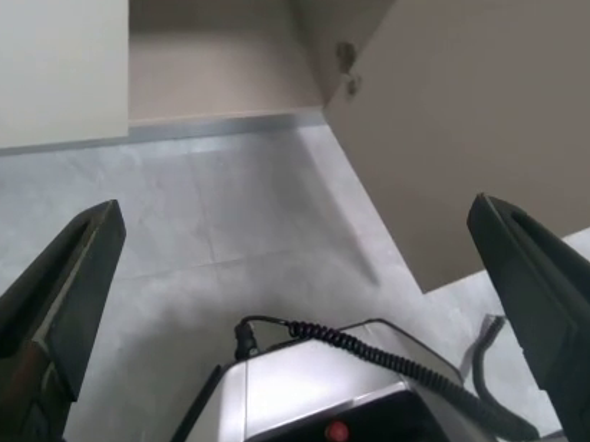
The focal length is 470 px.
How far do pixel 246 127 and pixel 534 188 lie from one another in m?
0.577

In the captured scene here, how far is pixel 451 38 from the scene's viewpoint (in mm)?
612

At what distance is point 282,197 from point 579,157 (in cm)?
54.2

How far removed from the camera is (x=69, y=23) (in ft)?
1.725

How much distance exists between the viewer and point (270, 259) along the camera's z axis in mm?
892

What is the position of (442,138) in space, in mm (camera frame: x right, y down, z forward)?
(203, -114, 661)

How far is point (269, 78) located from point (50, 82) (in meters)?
0.382

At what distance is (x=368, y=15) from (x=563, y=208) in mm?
411

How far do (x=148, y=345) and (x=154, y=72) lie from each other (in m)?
0.460

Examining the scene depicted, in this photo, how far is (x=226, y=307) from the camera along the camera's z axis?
2.736 feet

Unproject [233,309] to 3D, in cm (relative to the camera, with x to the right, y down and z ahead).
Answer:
(-11.2, 15.9, 83.6)

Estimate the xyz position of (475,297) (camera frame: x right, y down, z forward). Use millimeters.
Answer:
(392, 168, 1038)

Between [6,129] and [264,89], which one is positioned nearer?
[6,129]

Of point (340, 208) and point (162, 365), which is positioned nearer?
point (162, 365)

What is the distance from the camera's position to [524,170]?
56.7 centimetres

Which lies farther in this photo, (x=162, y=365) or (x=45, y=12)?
(x=162, y=365)

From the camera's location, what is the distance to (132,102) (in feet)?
2.443

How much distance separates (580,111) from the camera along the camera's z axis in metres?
0.499

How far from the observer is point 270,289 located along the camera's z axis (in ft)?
2.863

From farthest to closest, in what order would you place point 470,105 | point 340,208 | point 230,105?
point 340,208 > point 230,105 > point 470,105

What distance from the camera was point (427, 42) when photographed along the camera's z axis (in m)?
0.647

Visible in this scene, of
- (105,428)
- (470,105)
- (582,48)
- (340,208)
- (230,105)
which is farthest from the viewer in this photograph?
(340,208)

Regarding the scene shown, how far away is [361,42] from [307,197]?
1.047ft
